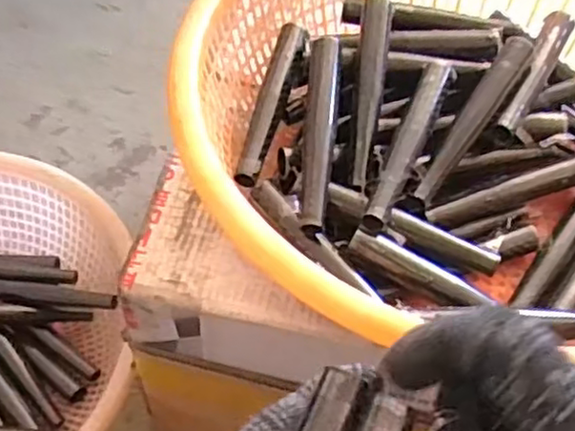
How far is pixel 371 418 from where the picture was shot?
216 millimetres

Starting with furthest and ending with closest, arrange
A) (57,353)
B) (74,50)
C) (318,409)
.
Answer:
(74,50)
(57,353)
(318,409)

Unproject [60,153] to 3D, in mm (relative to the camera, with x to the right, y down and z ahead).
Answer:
(-302, -82, 910)

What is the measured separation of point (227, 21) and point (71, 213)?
0.354 meters

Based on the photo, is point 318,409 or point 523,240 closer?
point 318,409

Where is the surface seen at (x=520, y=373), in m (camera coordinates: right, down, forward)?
(0.071, 0.048, 0.209)

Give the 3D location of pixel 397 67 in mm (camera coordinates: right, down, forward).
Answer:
(85, -114, 530)

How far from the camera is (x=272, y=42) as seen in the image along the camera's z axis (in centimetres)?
54.5

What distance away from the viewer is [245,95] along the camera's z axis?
52.4 cm

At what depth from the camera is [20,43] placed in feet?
3.337

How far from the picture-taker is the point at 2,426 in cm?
66.4

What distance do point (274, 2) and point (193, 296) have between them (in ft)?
0.780

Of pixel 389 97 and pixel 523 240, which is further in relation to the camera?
pixel 389 97

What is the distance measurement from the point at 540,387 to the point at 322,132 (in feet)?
0.961

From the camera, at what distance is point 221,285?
485 mm

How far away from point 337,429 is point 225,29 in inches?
13.46

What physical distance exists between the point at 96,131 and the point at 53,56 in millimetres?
152

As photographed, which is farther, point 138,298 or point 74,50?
point 74,50

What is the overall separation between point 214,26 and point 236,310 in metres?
0.196

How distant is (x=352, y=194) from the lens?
473mm

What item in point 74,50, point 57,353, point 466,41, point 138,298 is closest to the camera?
point 138,298

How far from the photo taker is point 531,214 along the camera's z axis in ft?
1.647

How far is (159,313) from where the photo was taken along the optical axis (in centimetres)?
47.9
